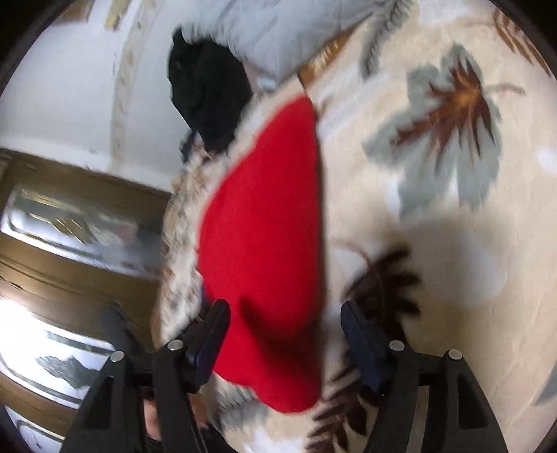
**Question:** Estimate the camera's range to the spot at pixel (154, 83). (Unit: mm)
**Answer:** Close to 603 millimetres.

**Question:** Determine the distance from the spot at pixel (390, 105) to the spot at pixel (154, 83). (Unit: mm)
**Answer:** ~995 millimetres

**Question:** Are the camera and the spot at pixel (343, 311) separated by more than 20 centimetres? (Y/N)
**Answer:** N

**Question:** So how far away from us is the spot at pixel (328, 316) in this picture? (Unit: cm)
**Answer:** It's 13.6 centimetres away.

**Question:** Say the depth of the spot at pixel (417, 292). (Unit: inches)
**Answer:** Close to 3.6 inches.

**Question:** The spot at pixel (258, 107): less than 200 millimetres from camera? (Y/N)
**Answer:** N

